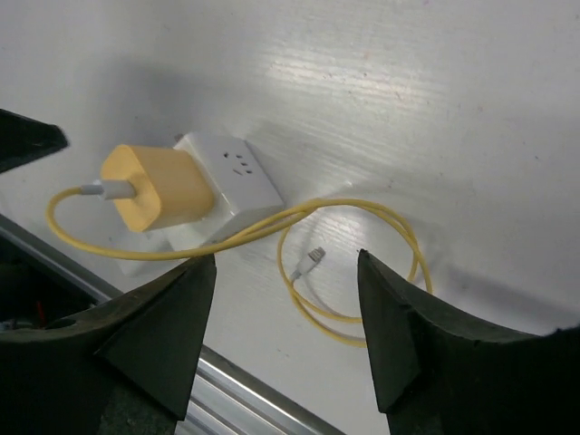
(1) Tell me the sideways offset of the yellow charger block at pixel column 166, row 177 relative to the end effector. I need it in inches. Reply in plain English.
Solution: The lateral shift required before the jaws line up with the yellow charger block at pixel column 166, row 177 is 2.4 inches left.
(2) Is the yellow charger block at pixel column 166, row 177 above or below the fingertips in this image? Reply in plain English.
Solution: In the image, the yellow charger block at pixel column 166, row 177 is above the fingertips.
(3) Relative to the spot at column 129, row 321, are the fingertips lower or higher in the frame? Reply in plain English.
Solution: The fingertips are higher in the frame.
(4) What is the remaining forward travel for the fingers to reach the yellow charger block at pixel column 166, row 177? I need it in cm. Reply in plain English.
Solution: The axial distance from the jaws to the yellow charger block at pixel column 166, row 177 is 4.9 centimeters.
